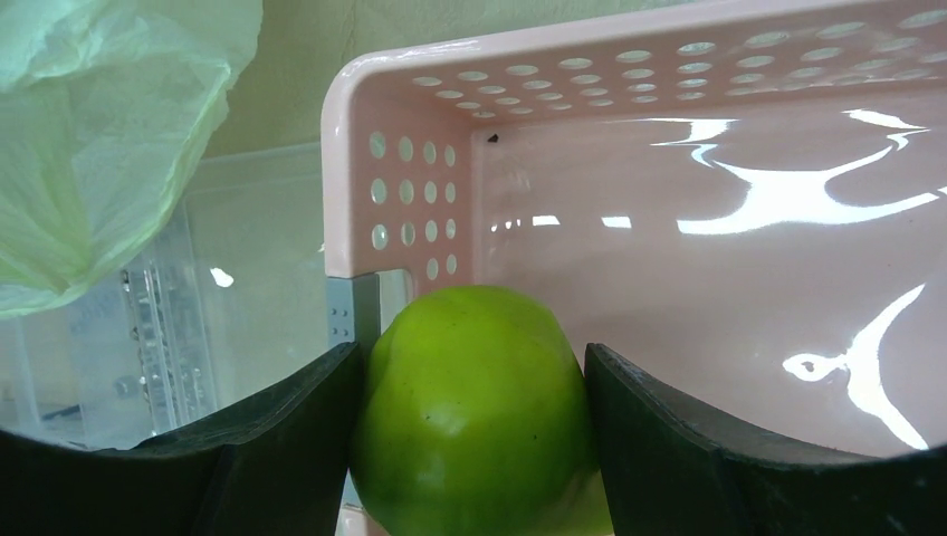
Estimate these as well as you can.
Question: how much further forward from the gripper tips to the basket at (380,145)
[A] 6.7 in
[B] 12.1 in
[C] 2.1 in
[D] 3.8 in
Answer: C

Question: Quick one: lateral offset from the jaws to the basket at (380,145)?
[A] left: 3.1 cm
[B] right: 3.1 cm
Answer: A

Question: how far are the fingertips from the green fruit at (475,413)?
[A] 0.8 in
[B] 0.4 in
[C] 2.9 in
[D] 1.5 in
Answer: D

